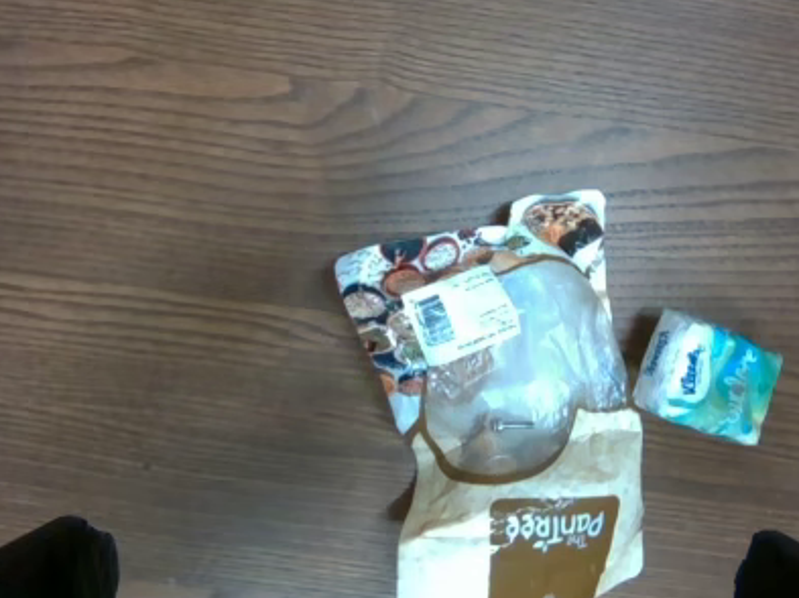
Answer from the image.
The small teal packet at [706, 385] or the white label at [462, 312]: which is more compact in the real world? -> The white label
In the picture, would the white label at [462, 312] be moved right or left to get to the small teal packet at [706, 385]? -> Right
